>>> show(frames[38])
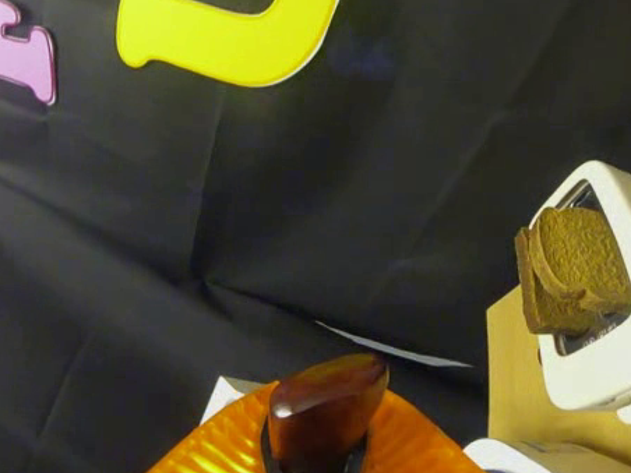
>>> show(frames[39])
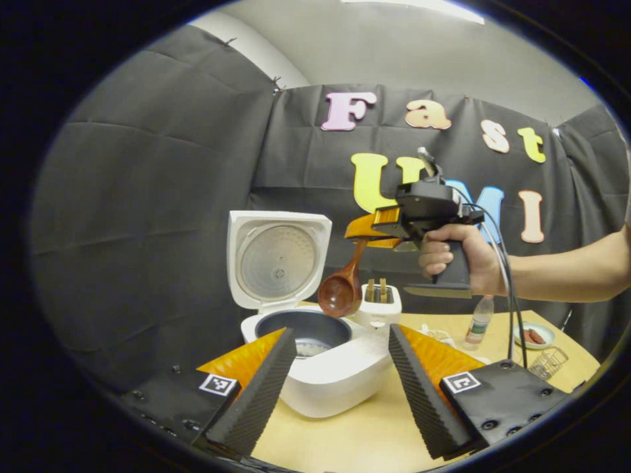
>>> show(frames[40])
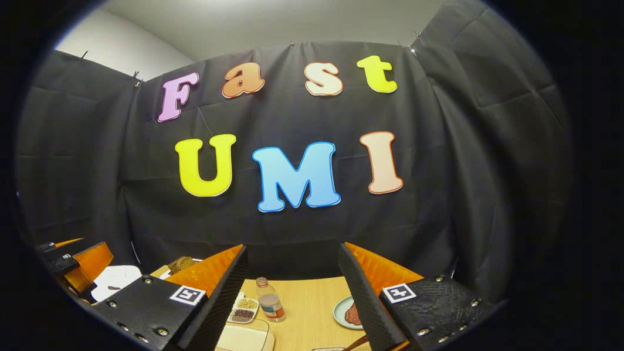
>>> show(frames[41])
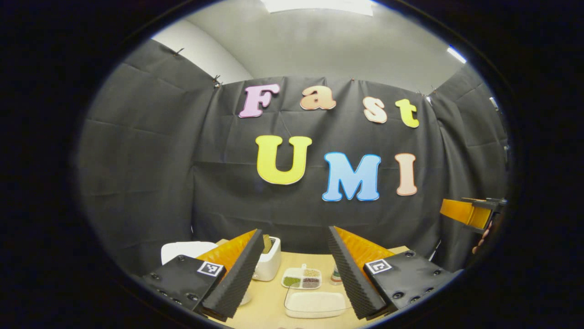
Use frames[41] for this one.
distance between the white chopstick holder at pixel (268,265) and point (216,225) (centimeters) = 62.9
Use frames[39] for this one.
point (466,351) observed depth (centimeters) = 44.2
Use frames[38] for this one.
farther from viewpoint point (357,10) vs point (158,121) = point (158,121)
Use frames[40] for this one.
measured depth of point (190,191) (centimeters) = 72.6
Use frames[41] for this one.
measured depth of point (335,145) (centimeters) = 87.0
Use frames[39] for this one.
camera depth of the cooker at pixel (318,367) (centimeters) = 26.1
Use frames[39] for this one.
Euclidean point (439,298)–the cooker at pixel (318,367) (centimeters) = 81.5
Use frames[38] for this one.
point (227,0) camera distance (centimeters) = 45.8
